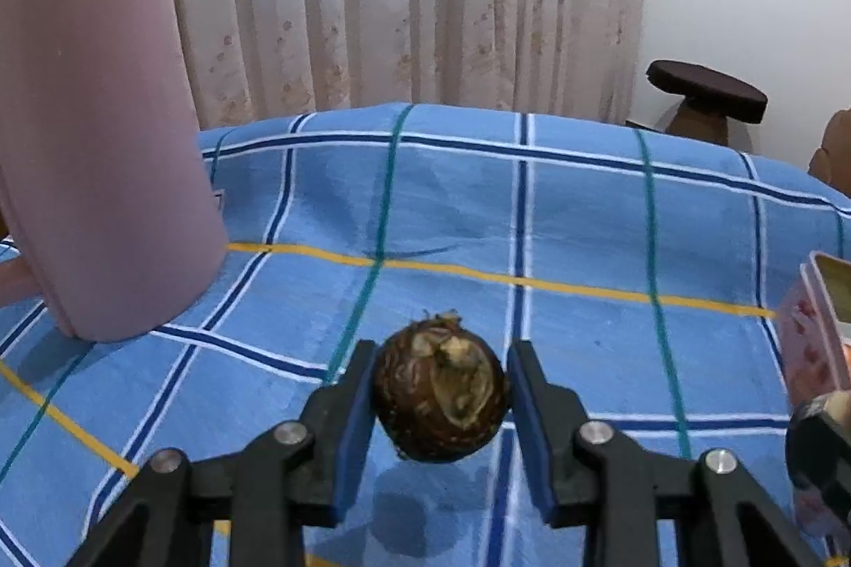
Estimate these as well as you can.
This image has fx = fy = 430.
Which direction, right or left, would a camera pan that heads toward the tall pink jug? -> Left.
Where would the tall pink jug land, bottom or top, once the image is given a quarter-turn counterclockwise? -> Bottom.
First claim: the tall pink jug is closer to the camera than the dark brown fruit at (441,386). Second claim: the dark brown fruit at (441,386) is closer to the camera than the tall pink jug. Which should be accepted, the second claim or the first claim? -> The second claim.
